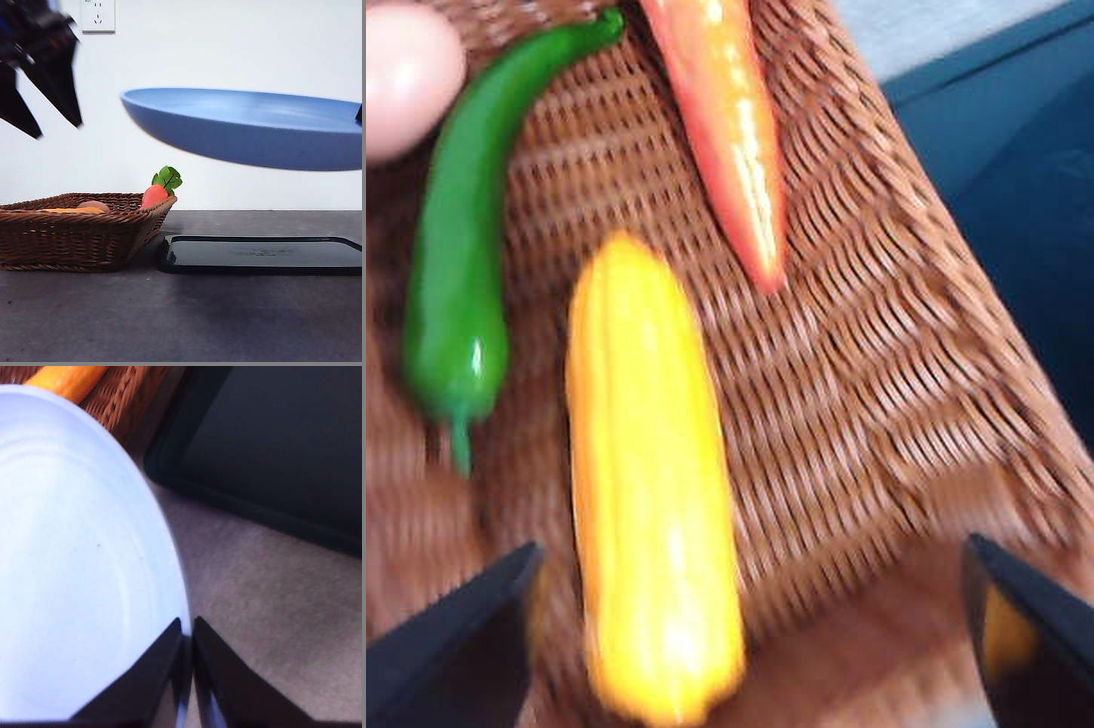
Operator: camera distance: the yellow corn near 646,484 less than the carrot near 707,81? Format: JSON
Robot: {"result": true}
Operator: camera distance: point 400,154 less than point 1026,614? Format: JSON
Robot: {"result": false}
Operator: Along the viewing direction, how far away is the basket near 887,383 (cm)? Format: JSON
Robot: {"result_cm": 27.1}
Operator: Say how far the green pepper near 467,256 is from the basket near 887,383. Answer in cm. Format: JSON
Robot: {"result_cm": 14.1}
Operator: What's the camera depth reading for the green pepper near 467,256 (cm)? Format: JSON
Robot: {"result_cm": 25.6}
Operator: How much distance lies between the carrot near 707,81 and the yellow corn near 646,484, point to point (cm)? Format: JSON
Robot: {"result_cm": 13.6}
Operator: how far between point 848,202 and point 502,501
Answer in cm. Format: JSON
Robot: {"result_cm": 15.0}
